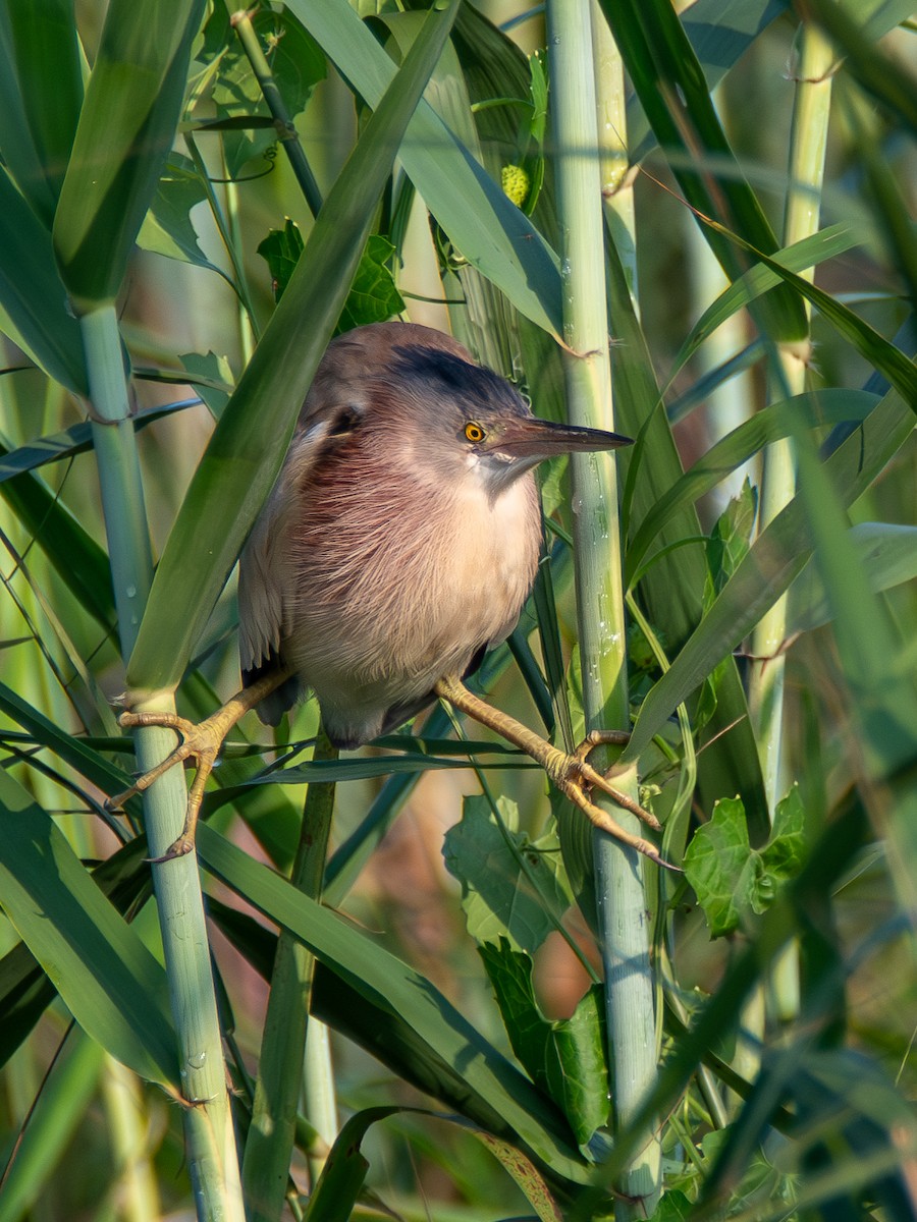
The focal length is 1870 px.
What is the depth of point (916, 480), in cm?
77.9
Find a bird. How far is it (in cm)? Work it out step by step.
Position in the image: (393, 556)
Opposite edges: (189, 849), (457, 341)
Apparent size = √((457 - 189)² + (849 - 341)²) = 574 px
Actual size ≈ 23.9 cm
Depth = focal length · actual size / apparent size = 1870 · 23.9 / 574 = 77.9 cm
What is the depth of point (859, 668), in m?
0.413
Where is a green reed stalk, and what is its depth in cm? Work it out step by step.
Position in the image: (777, 454)
Opposite edges: (777, 1012), (807, 30)
Apparent size = √((807 - 777)² + (1012 - 30)²) = 982 px
Actual size ≈ 35.9 cm
Depth = focal length · actual size / apparent size = 1870 · 35.9 / 982 = 68.4 cm
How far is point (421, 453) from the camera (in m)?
0.778
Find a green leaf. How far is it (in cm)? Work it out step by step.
Position in the image: (680, 561)
Opposite edges: (611, 248), (753, 839)
Apparent size = √((753 - 611)² + (839 - 248)²) = 608 px
Actual size ≈ 21.7 cm
Depth = focal length · actual size / apparent size = 1870 · 21.7 / 608 = 66.7 cm
